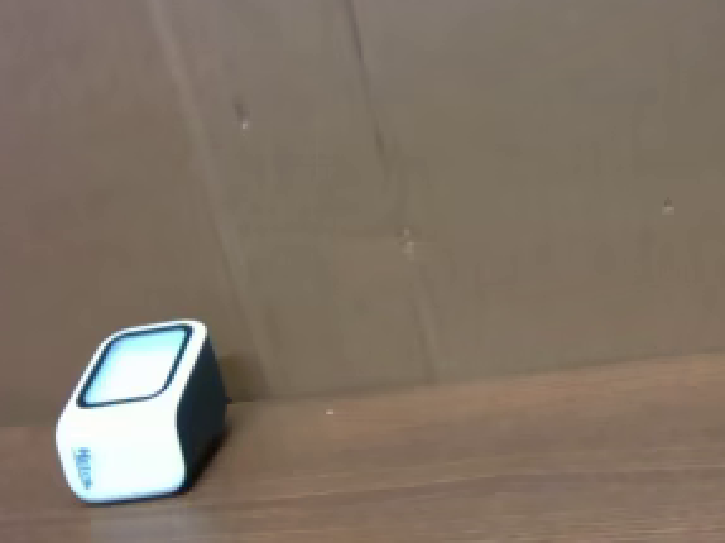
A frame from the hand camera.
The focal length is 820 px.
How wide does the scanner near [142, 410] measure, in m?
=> Roughly 0.119 meters.
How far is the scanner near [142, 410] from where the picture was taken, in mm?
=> Roughly 554 millimeters.
